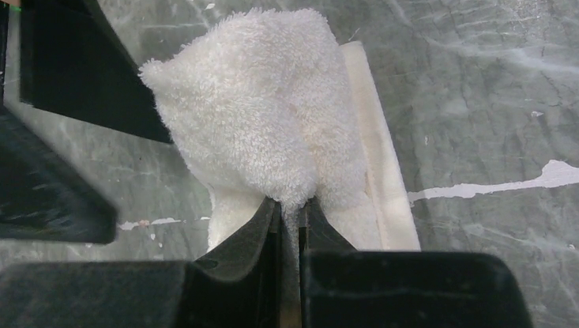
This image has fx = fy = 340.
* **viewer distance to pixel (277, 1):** 0.200 m.
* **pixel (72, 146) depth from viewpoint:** 0.277 m.
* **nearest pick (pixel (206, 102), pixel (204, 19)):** Pixel (206, 102).
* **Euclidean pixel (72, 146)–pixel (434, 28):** 0.272 m.
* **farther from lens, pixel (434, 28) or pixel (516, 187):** Pixel (434, 28).
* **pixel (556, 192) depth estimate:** 0.128 m.
